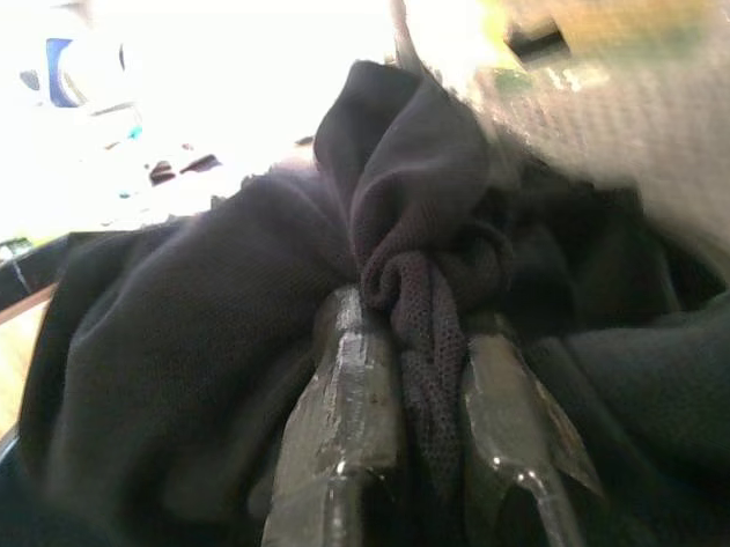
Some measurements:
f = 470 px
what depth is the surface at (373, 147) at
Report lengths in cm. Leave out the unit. 10.9
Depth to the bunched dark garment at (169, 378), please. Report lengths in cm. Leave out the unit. 9.2
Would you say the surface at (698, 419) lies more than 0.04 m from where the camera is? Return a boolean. true
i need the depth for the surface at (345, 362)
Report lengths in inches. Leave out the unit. 2.6
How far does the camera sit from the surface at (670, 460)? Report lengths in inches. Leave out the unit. 2.8
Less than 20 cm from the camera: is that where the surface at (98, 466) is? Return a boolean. true
